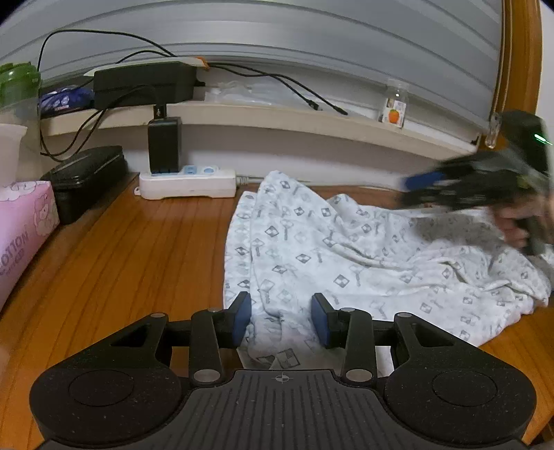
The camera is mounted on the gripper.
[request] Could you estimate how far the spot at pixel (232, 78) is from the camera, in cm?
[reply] The camera sees the spot at pixel (232, 78) at a depth of 36.6 cm.
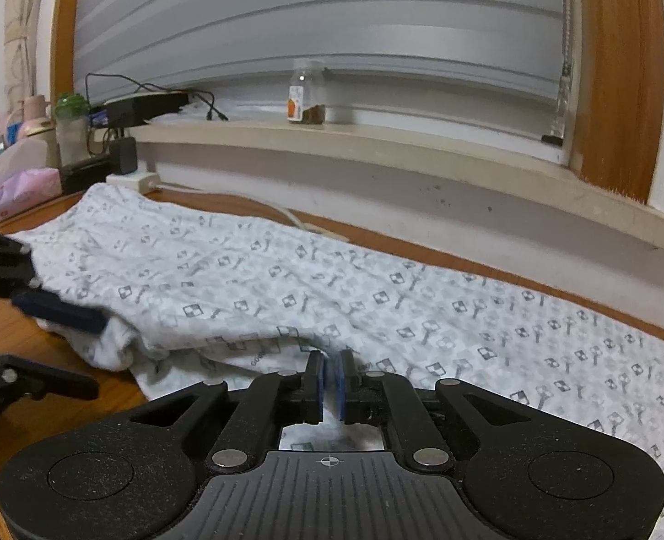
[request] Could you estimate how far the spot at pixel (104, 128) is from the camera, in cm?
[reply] The camera sees the spot at pixel (104, 128) at a depth of 61.8 cm.
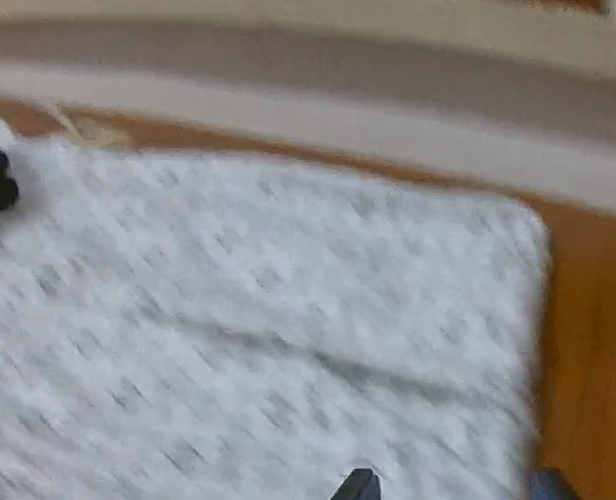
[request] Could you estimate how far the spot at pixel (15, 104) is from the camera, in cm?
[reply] The camera sees the spot at pixel (15, 104) at a depth of 53.9 cm.
